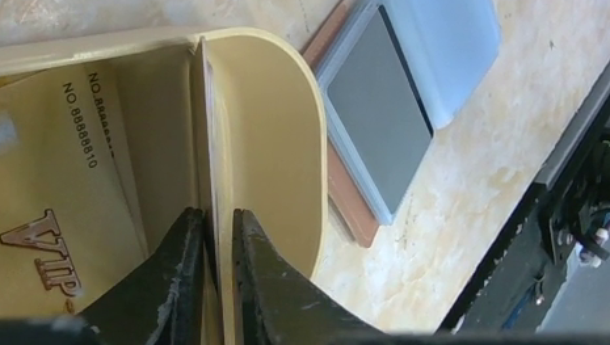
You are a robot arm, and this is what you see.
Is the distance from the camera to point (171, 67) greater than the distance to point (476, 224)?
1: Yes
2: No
2
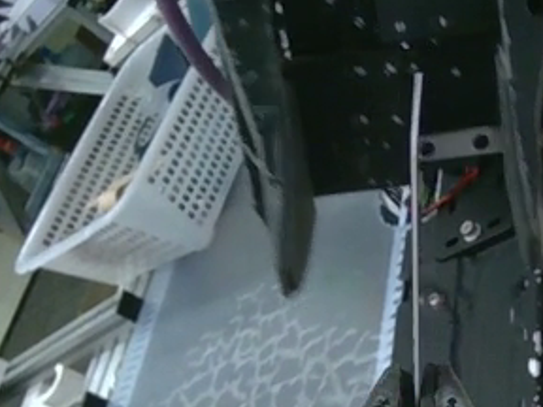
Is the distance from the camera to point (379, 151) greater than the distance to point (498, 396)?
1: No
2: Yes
1
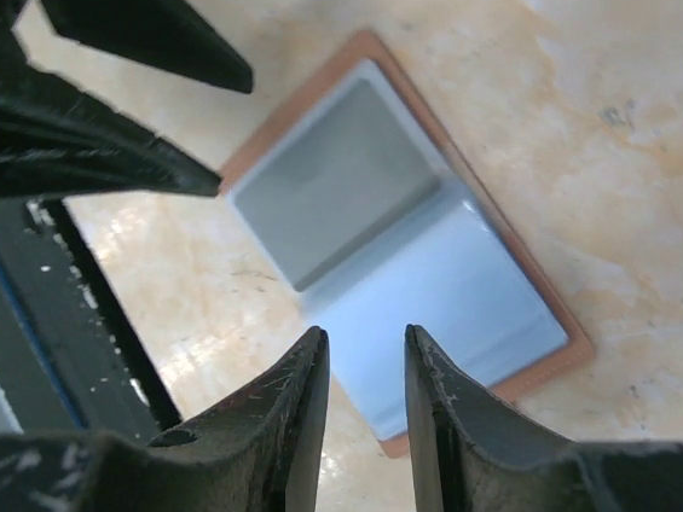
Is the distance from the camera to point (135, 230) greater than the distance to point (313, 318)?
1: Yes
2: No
1
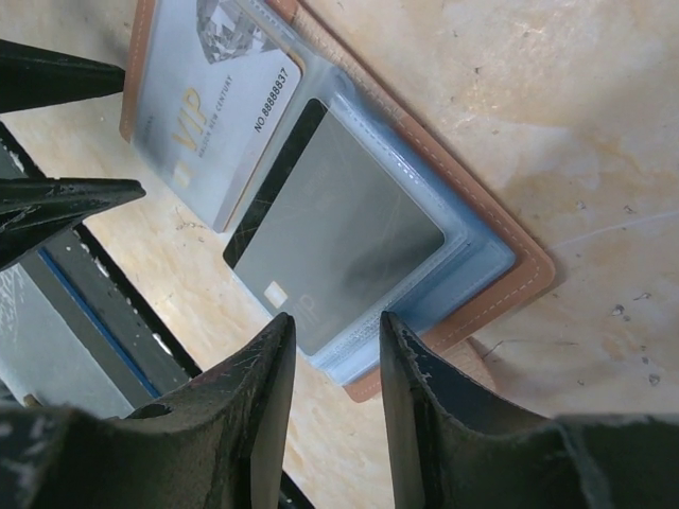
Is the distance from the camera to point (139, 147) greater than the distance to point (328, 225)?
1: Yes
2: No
1
